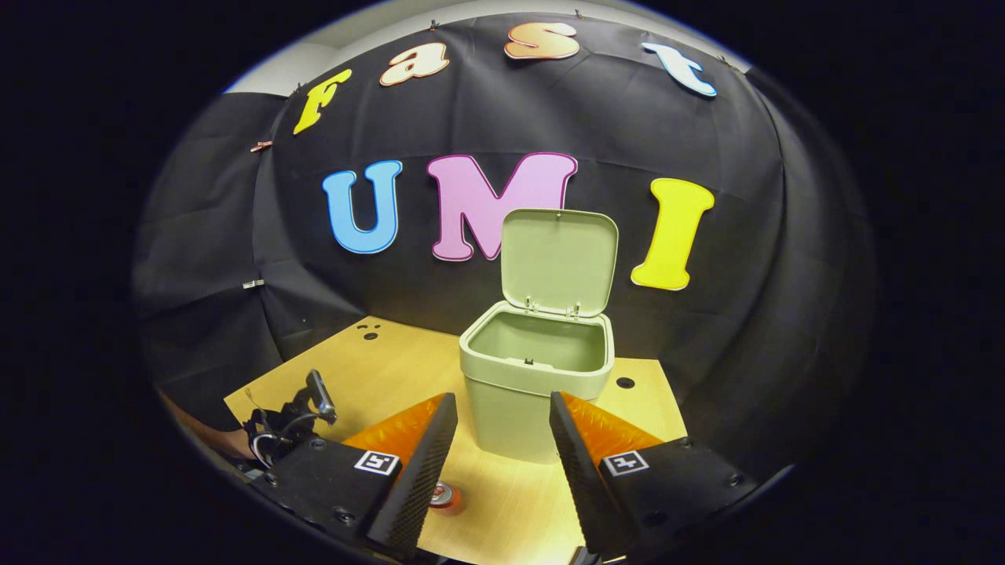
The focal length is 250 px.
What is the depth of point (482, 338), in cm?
39.8
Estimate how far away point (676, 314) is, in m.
0.56
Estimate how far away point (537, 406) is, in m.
0.28
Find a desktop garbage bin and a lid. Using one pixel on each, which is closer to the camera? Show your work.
Desktop garbage bin: pixel (539, 342), depth ≈ 49.1 cm
Lid: pixel (560, 242), depth ≈ 40.1 cm
Depths: 40.1 < 49.1
Closer to the camera: lid
